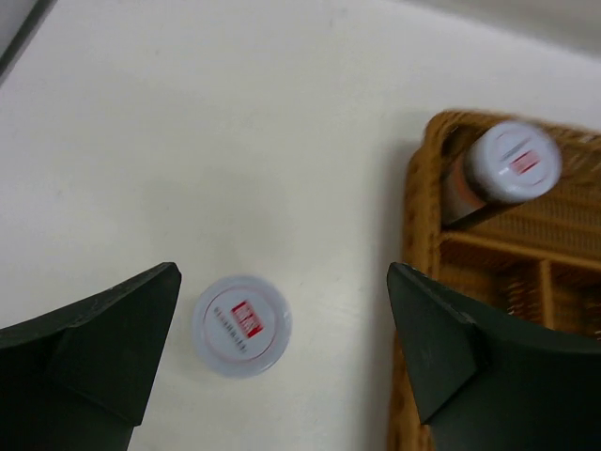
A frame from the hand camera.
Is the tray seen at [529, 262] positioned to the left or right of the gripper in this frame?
right
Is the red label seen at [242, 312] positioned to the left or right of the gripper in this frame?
left
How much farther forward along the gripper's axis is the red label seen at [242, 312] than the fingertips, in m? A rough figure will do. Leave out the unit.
0.02
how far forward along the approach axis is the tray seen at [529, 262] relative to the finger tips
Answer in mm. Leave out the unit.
89
